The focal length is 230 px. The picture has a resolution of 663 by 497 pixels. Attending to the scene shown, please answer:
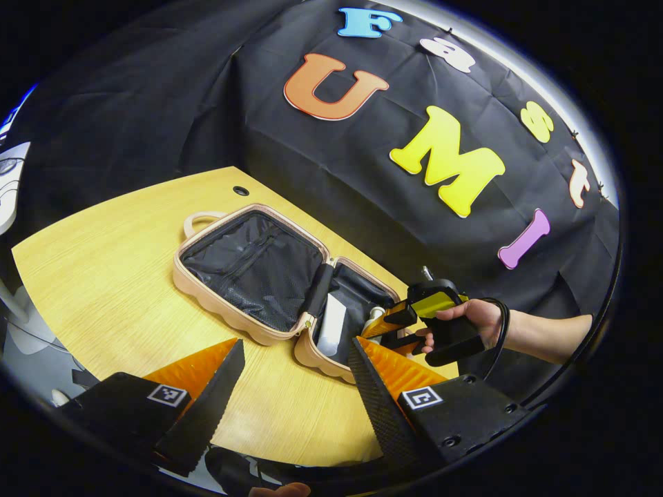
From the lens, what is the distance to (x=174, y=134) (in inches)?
19.78

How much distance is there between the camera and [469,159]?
540mm

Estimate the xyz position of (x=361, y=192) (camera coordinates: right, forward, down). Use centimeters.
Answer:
(9.7, 65.8, -19.8)

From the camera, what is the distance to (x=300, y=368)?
32.3cm

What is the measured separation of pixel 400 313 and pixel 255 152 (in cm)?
68.1

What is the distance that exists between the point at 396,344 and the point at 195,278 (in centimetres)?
36.4

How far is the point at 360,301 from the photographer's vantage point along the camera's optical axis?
52.5cm

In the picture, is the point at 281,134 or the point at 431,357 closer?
the point at 431,357

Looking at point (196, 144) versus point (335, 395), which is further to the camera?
point (196, 144)

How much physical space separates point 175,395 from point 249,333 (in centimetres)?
26.5

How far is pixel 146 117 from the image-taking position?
0.349 metres

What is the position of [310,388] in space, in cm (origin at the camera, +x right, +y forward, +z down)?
(-2.7, 30.1, 27.3)

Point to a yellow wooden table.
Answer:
(104, 290)

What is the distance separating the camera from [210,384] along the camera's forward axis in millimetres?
73

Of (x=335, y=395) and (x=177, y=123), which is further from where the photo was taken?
(x=177, y=123)

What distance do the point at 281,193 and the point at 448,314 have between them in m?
0.639

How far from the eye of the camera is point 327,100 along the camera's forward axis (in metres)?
0.531

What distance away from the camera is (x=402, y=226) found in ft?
2.262

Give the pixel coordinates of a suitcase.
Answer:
[252, 269]
